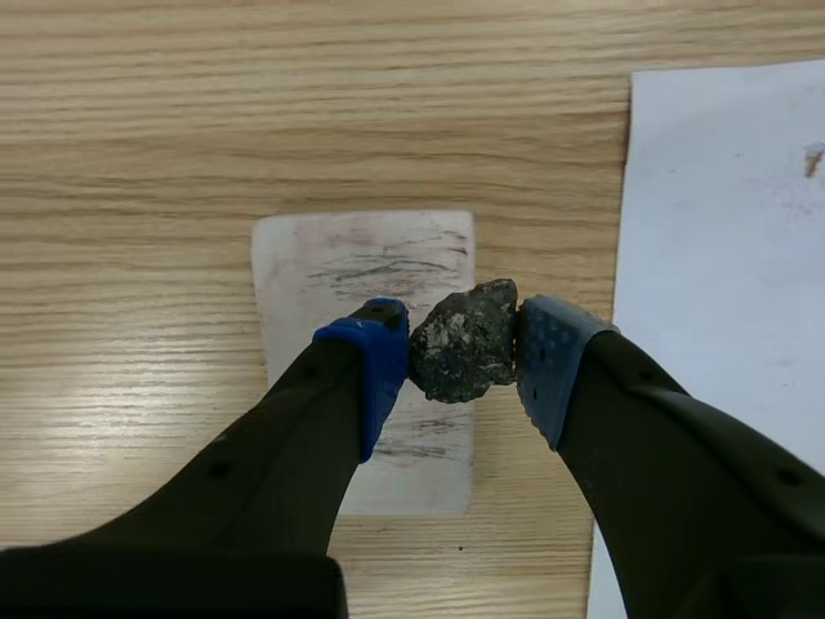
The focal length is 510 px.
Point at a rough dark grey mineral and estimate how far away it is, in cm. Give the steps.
Pixel: (462, 344)
Edge pixels: (461, 402), (464, 293)
Apparent size = √((464 − 461)² + (402 − 293)²) = 109 px
Physical size ≈ 2.8 cm
Depth = focal length × physical size / apparent size = 510 × 2.8 / 109 = 13.1 cm
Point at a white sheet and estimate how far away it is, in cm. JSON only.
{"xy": [719, 277], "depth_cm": 15.3}
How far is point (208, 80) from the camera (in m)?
0.140
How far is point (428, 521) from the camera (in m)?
0.188
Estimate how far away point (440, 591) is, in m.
0.199
